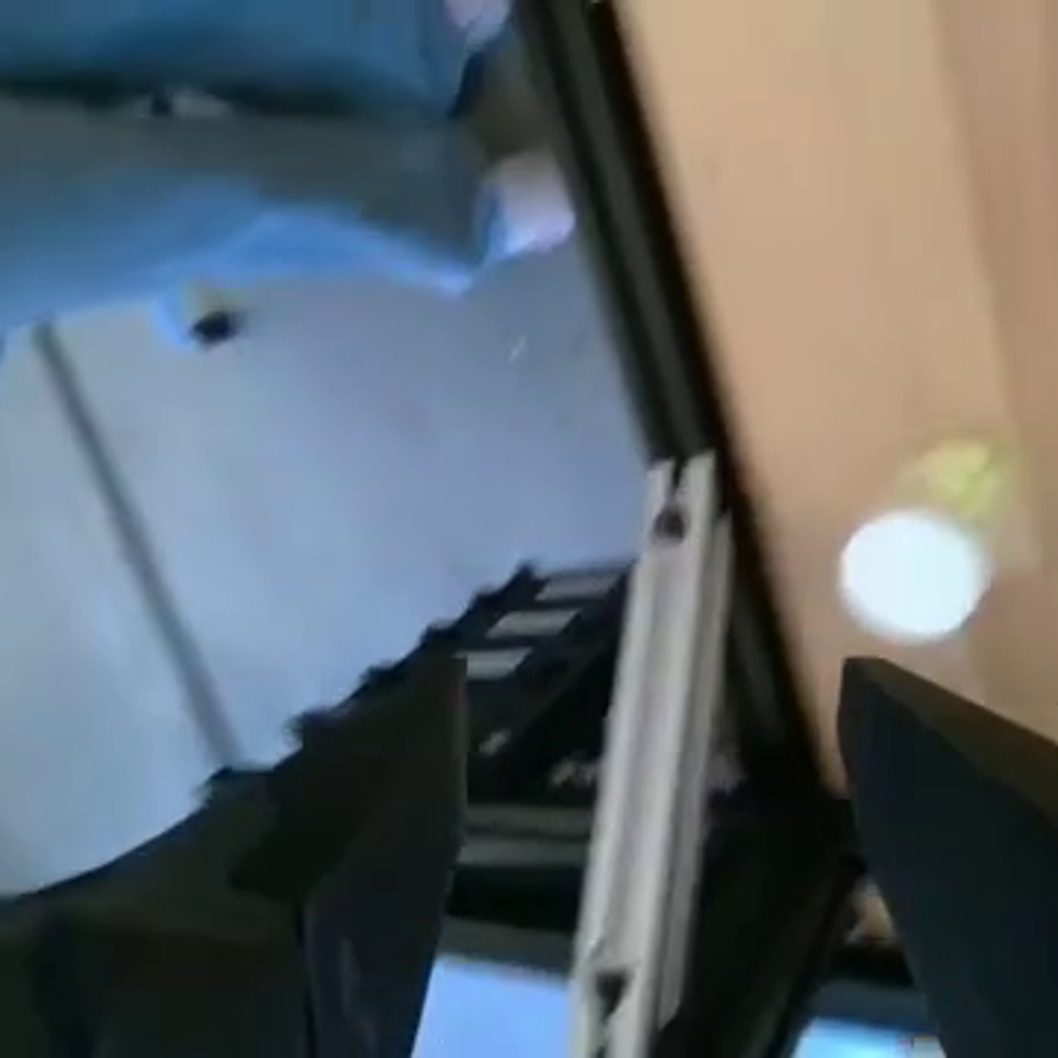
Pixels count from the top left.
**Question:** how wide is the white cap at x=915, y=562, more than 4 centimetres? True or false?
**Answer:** False

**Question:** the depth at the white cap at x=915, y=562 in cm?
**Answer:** 18.0 centimetres

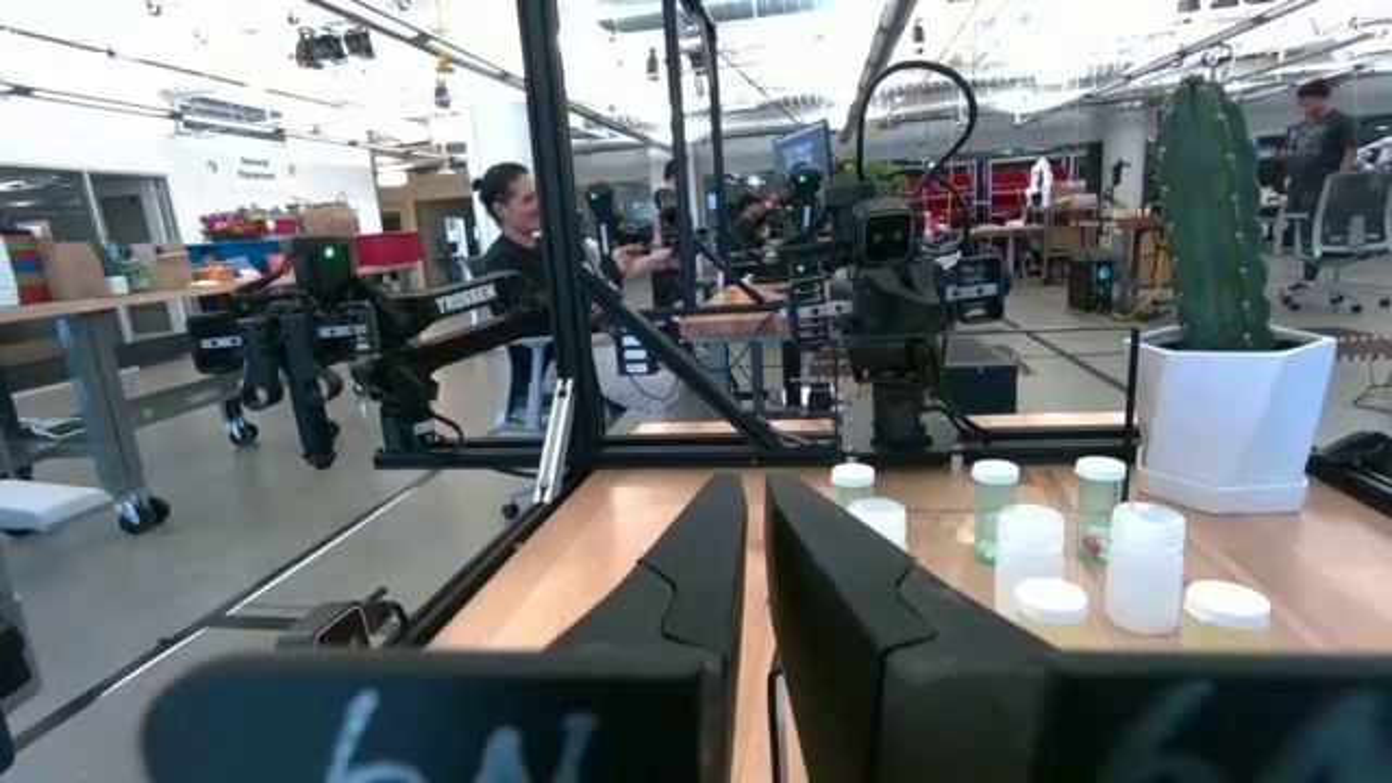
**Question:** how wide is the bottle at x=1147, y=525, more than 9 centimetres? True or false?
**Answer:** False

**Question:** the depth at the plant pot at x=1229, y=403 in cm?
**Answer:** 57.0 centimetres

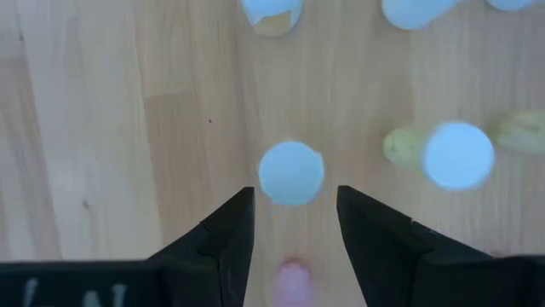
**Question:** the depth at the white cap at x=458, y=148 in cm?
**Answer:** 10.7 centimetres

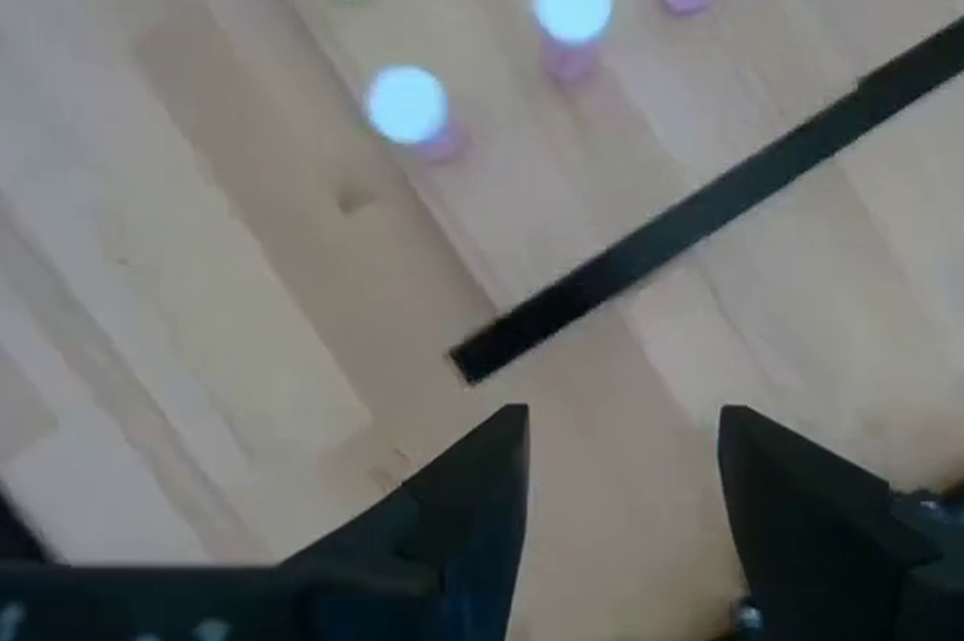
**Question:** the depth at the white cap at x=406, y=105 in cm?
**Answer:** 22.2 centimetres

